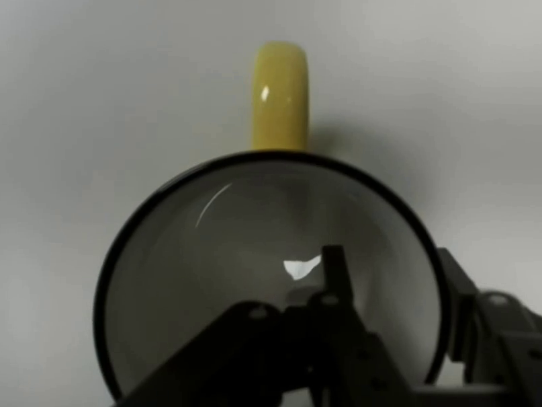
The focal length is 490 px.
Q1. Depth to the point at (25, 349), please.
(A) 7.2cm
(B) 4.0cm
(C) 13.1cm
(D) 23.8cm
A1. (D)

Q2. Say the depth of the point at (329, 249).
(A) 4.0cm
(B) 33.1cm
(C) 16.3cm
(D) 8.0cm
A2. (C)

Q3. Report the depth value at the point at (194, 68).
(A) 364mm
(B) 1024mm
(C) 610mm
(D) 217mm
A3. (D)

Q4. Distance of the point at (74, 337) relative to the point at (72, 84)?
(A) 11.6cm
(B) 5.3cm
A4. (A)

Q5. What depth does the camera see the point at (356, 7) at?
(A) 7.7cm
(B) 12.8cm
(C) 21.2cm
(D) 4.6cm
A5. (C)

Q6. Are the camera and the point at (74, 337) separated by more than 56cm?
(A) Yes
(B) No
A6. (B)

